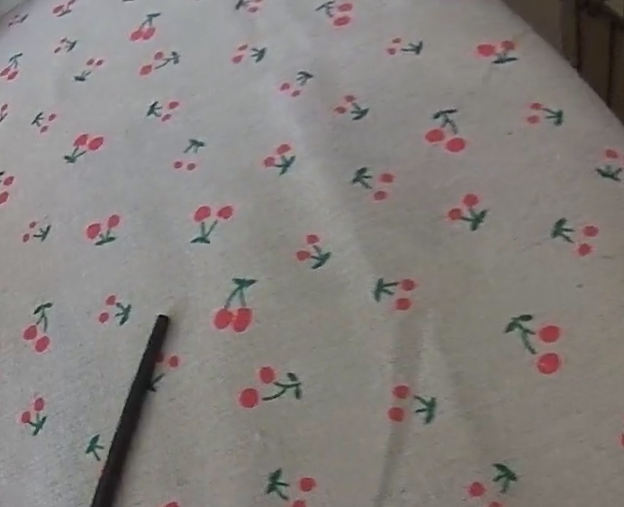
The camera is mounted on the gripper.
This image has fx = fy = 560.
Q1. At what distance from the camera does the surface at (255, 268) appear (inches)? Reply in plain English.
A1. Seen from the camera, the surface at (255, 268) lies at a depth of 8.0in.

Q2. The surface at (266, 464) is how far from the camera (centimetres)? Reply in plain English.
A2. The estimated depth of the surface at (266, 464) from the camera is 17.2cm.

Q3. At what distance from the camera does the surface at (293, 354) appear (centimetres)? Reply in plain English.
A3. The surface at (293, 354) is at a depth of 18.6cm.

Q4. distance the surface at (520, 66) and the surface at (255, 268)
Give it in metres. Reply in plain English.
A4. The real-world distance between the surface at (520, 66) and the surface at (255, 268) is approximately 0.114m.

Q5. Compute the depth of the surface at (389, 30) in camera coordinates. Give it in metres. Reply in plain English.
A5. The surface at (389, 30) has a depth from the camera of 0.241m.

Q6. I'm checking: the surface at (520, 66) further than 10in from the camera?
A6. No

